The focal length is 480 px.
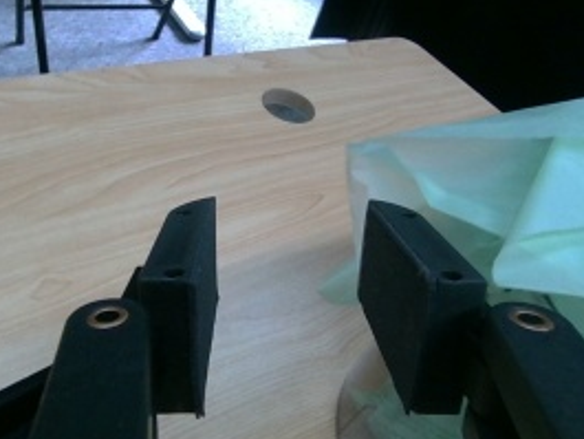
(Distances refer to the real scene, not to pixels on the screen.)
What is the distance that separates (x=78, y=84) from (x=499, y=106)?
1293 mm

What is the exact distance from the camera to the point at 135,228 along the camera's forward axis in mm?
291

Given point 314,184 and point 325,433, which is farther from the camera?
point 314,184

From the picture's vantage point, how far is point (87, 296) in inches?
9.88

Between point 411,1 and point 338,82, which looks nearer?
point 338,82

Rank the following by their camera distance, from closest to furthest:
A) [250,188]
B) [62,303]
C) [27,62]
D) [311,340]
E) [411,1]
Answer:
[62,303]
[311,340]
[250,188]
[27,62]
[411,1]

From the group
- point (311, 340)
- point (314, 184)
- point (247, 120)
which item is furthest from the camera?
point (247, 120)

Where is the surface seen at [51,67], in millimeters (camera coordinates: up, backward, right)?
(430, -1292, -678)

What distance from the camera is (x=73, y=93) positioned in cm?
35.6

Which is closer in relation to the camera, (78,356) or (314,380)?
(78,356)

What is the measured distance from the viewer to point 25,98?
0.337 meters

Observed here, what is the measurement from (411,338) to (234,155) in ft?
0.977

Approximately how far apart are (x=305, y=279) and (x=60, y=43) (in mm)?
1399

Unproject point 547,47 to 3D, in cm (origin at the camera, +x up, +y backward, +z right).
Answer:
(43.2, -126.5, 63.7)

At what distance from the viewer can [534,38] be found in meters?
1.285

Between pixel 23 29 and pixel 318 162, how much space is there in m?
1.298

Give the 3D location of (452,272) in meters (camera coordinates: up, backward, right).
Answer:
(-0.009, -0.079, 0.026)

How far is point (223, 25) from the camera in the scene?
172.6 centimetres

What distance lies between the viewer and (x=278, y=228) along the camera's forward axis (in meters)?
0.329

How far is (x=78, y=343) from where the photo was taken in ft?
0.206

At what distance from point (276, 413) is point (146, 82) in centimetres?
28.5

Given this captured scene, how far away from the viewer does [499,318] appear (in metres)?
0.073

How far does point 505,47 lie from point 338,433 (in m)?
1.353
